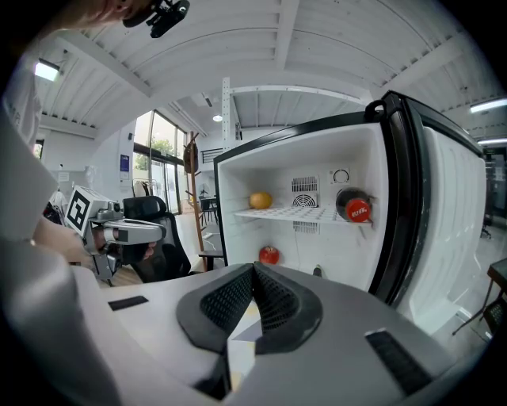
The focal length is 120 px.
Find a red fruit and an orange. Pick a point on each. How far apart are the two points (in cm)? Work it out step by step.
Red fruit: at (269, 254), depth ≈ 44.8 cm
Orange: at (259, 200), depth ≈ 38.6 cm
Difference in the image plane ≈ 21.8 cm
Depth difference = 44.8 - 38.6 = 6.2 cm
Distance = sqrt(difference in the image plane^2 + depth difference^2) = sqrt(21.8^2 + 6.2^2) = 22.7 cm
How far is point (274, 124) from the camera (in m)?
1.171
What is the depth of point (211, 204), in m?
3.458
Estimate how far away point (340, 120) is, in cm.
14.0
